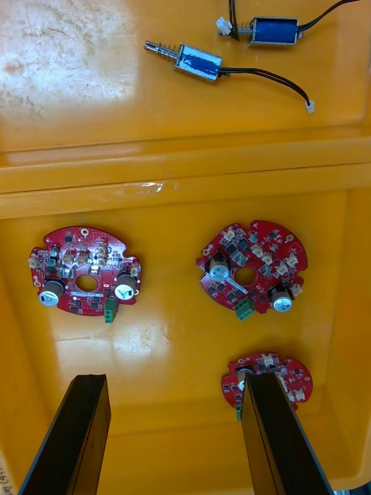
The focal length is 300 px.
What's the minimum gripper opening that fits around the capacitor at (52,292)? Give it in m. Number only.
0.014
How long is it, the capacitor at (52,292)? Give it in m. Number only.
0.022
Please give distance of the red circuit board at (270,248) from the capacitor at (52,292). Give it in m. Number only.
0.181
